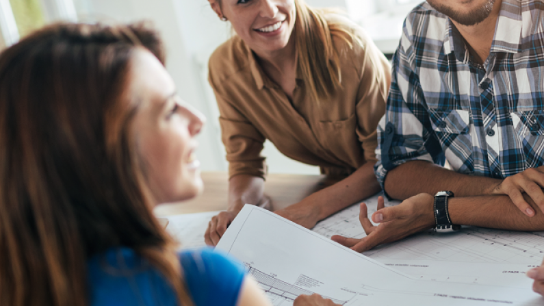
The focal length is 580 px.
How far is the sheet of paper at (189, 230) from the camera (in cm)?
132.6
